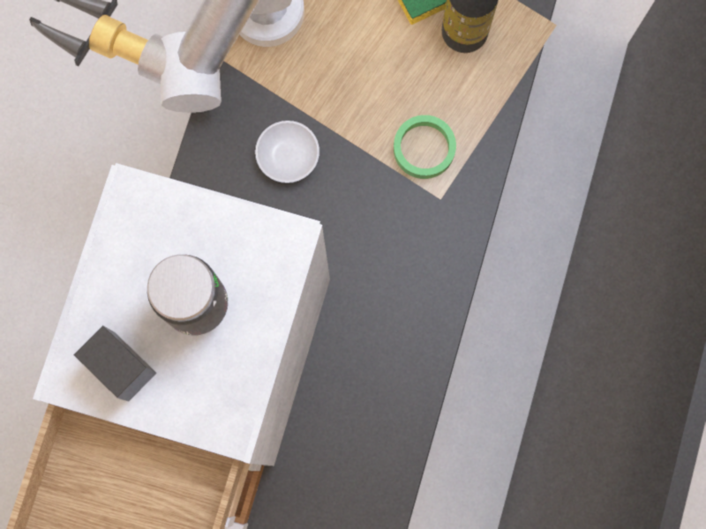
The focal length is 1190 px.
**In this picture, how far from the camera is the jar at 187,294? Answer in a sentence.**
The jar at 187,294 is at a depth of 1.30 metres.

**Let me know the depth of the spot at pixel 493,108. Answer in a sentence.**
The depth of the spot at pixel 493,108 is 1.89 metres.

**how far the jar at 187,294 from the bowl at 287,152
Answer in a sentence.**
The jar at 187,294 and the bowl at 287,152 are 0.62 metres apart.

**Which is more close to camera, the spot at pixel 316,85 or the box at 115,363? Answer in a sentence.**
Between the box at 115,363 and the spot at pixel 316,85, the nearer to the camera turns out to be the box at 115,363.

**Which is the closer of the two, the bowl at 287,152 or the spot at pixel 57,510? Answer in a sentence.**
Between the bowl at 287,152 and the spot at pixel 57,510, the one closer to the camera is the spot at pixel 57,510.

**how far away is the spot at pixel 137,497 from the camera in this shot
Answer in a sentence.**
The spot at pixel 137,497 has a depth from the camera of 1.46 metres.

